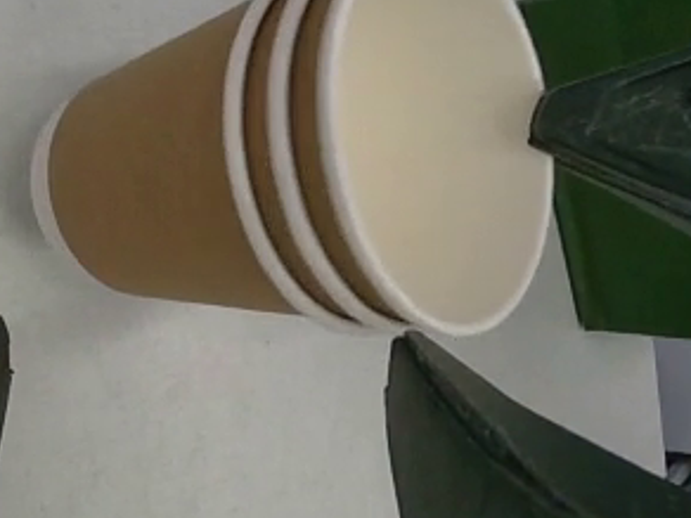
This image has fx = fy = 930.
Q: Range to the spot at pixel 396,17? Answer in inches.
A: The depth is 8.4 in.
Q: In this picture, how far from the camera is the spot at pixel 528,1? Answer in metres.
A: Close to 0.539 m.
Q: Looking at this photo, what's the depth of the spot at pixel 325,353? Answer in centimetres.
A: It's about 40.2 cm away.
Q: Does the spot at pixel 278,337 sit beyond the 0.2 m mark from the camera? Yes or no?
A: Yes.
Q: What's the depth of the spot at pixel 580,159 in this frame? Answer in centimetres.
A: Maybe 23.1 cm.
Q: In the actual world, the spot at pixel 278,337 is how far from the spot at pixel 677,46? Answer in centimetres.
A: Around 26.2 cm.
